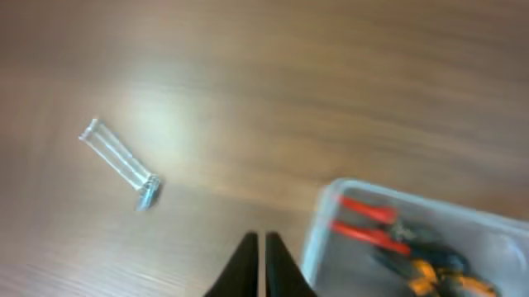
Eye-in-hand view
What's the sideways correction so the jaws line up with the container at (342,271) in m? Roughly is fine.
right 0.10 m

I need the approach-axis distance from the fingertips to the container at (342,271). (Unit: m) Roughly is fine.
0.17 m

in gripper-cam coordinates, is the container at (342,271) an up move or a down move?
down

